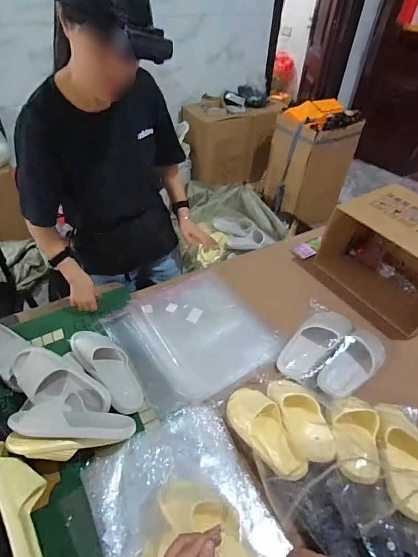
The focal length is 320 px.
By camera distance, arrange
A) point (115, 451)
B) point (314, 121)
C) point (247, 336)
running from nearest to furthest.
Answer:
point (115, 451), point (247, 336), point (314, 121)

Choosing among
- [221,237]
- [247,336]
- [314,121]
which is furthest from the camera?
[314,121]

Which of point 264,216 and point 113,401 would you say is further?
point 264,216

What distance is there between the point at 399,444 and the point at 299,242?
0.730 meters

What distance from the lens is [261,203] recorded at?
58.23 inches

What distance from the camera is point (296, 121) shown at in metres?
1.914

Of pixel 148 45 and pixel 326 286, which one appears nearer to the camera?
pixel 148 45

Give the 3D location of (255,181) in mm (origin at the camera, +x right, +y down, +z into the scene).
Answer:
(314, -650, 2300)

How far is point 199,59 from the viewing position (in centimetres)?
214.3

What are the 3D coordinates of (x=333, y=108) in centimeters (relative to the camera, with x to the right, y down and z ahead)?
(70.1, -95.2, 195.5)

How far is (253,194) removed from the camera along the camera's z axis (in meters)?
1.512

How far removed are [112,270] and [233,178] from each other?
4.951 ft

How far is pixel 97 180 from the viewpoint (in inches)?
37.39

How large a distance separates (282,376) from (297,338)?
13.0cm

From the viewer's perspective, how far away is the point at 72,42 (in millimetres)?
651

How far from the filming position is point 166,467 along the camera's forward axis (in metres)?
0.651

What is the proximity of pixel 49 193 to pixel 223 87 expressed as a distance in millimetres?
1774

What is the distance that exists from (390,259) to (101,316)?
964 mm

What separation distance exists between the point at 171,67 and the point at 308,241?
1.619 metres

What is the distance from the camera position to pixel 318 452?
64.4cm

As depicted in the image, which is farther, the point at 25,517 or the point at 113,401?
the point at 113,401

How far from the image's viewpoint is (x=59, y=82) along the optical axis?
0.730 metres

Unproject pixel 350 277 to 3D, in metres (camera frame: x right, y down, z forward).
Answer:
(0.464, 0.005, 1.087)
